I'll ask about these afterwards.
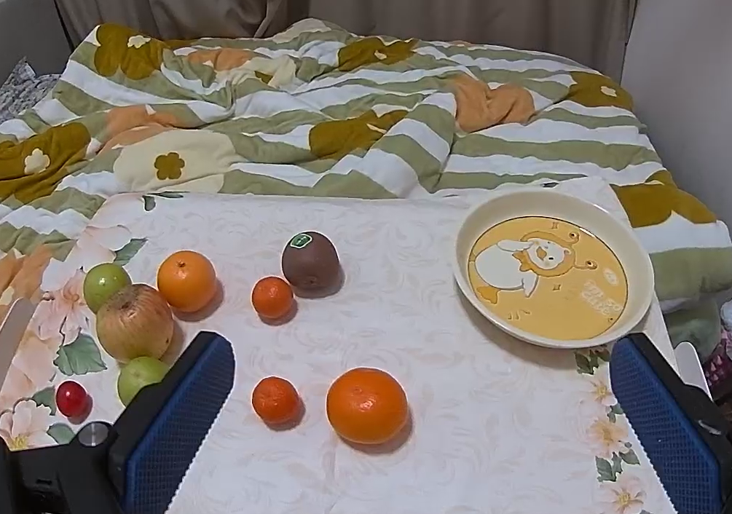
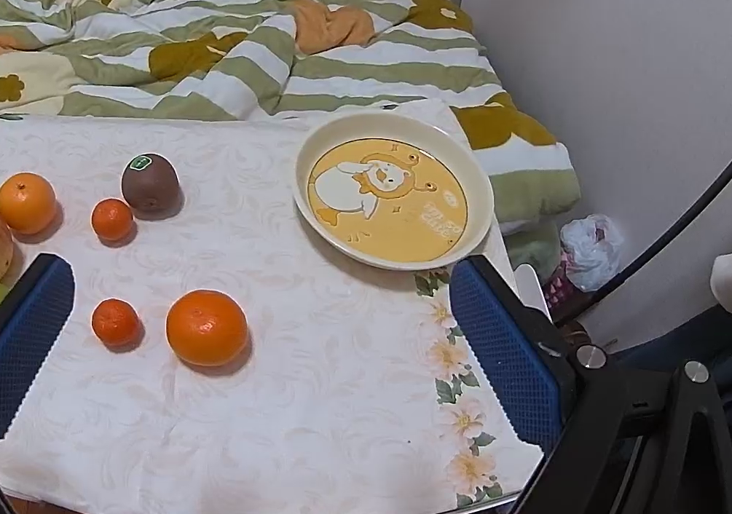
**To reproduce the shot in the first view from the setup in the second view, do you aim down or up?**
up

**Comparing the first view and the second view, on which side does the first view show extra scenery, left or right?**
left

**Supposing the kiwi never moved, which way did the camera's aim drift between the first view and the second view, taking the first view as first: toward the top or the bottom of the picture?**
the bottom

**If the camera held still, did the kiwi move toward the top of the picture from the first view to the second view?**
yes

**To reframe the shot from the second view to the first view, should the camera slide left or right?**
left

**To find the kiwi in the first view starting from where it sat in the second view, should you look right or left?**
right

